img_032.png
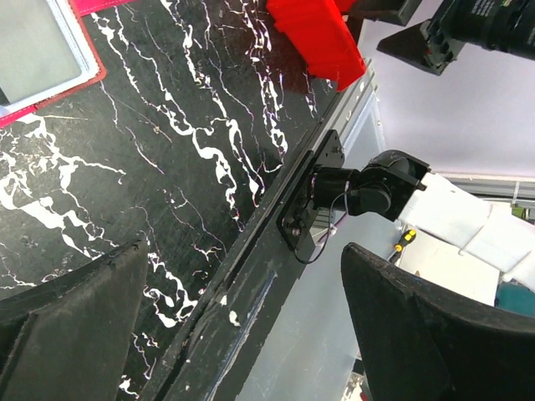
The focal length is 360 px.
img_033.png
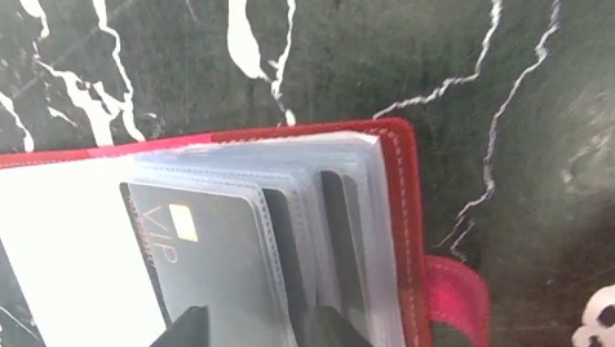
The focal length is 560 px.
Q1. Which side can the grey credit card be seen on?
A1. left

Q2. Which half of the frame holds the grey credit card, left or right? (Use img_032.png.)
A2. left

